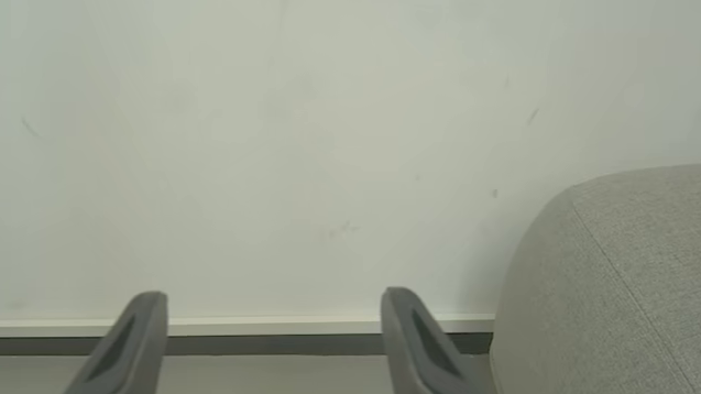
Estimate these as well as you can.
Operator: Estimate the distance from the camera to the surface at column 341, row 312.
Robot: ~78.3 centimeters
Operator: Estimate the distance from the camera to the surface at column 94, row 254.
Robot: ~74.4 centimeters
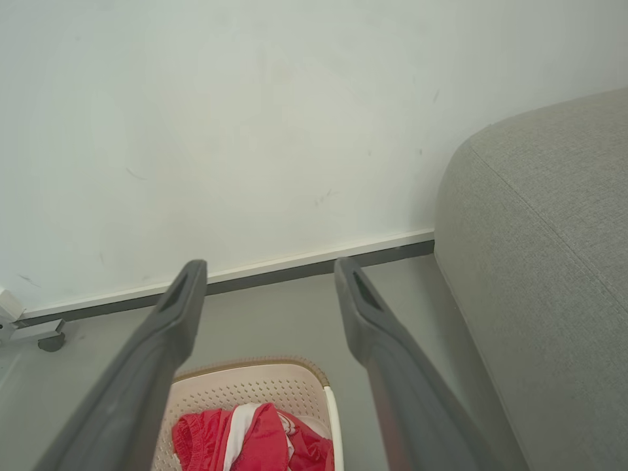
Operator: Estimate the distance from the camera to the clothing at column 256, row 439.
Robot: ~47.2 centimeters
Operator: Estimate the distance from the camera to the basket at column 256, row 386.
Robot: ~52.2 centimeters
